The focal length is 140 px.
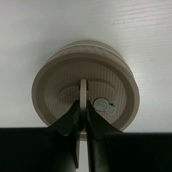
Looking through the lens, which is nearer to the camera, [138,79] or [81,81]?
[81,81]

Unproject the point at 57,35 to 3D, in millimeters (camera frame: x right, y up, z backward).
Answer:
(-34, 61, -168)

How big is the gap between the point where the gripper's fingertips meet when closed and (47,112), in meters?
0.041

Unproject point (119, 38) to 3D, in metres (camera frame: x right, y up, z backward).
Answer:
(0.039, 0.056, -0.167)

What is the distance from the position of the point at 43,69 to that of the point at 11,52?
84 millimetres

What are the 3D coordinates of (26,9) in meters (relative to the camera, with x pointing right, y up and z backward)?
(-0.067, 0.087, -0.156)

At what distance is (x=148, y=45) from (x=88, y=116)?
0.404ft

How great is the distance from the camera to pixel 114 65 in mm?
125

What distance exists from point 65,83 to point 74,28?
0.071 metres

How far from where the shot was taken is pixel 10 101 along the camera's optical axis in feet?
0.724

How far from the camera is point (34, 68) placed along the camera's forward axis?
0.190m

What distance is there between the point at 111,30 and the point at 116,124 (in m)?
0.107

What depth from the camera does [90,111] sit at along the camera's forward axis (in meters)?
0.108

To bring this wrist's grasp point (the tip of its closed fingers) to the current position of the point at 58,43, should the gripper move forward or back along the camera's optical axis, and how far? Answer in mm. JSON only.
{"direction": "forward", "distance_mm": 24}

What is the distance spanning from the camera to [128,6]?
0.151 metres

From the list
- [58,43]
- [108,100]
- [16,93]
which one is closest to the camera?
[108,100]

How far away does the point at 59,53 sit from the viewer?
0.129 m

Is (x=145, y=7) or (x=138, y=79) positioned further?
(x=138, y=79)

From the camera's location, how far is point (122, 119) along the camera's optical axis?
0.154m

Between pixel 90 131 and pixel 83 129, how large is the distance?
0.044m

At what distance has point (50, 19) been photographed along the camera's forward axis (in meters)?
0.160

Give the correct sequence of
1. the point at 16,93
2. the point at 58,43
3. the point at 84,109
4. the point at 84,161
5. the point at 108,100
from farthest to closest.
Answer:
the point at 84,161, the point at 16,93, the point at 58,43, the point at 108,100, the point at 84,109

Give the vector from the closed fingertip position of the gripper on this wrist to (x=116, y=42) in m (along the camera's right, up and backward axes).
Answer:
(0.040, 0.072, -0.020)

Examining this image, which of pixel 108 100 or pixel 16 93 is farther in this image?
pixel 16 93

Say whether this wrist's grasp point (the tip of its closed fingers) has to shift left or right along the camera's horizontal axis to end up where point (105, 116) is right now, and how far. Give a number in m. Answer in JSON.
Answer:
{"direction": "right", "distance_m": 0.025}

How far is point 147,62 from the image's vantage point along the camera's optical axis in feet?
0.589
